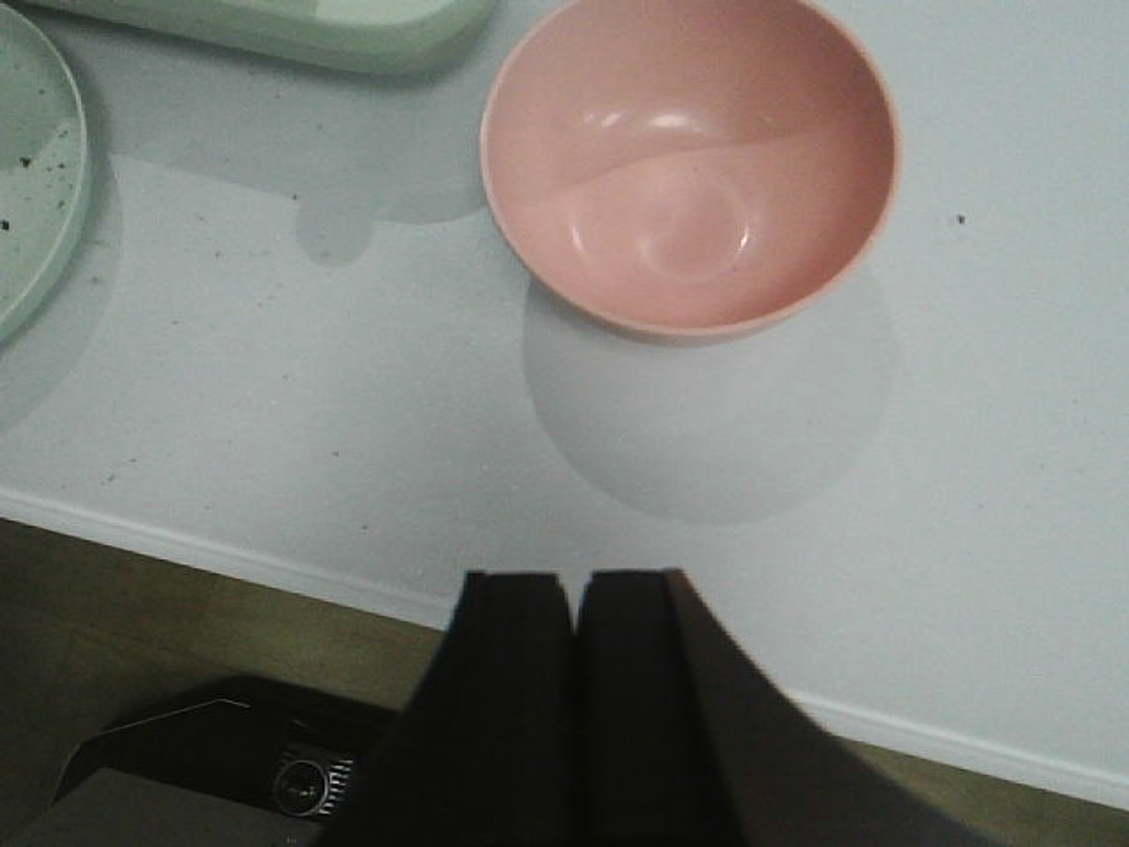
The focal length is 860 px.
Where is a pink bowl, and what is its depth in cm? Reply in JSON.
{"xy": [692, 154], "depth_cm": 32.7}
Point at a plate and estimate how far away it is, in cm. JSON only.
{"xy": [44, 157], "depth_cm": 34.5}
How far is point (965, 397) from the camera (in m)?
0.307
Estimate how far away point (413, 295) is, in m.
0.327
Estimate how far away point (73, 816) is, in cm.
74.8
